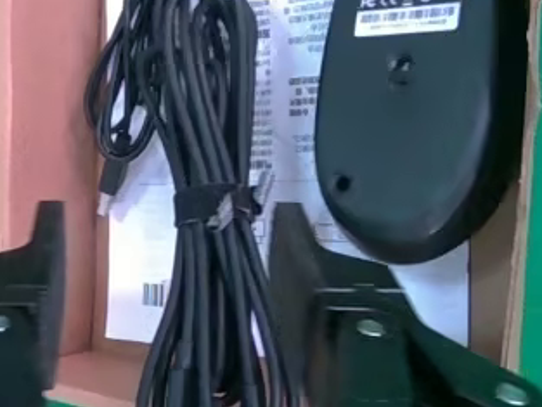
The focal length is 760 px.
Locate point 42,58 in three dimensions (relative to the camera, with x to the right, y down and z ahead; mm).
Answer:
(-82, -53, 263)

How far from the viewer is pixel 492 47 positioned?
0.206m

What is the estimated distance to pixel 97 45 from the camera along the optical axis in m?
0.287

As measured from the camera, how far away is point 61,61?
0.271m

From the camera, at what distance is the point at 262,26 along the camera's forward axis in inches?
10.64

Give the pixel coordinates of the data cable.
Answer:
[205, 219]

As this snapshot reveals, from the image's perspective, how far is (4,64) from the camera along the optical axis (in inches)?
9.89

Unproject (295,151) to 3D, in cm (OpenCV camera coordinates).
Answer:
(0.7, -1.8, 26.6)

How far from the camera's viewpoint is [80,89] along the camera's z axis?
28.1 cm

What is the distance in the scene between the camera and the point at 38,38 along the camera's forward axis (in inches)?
10.24

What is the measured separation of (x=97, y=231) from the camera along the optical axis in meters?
0.295
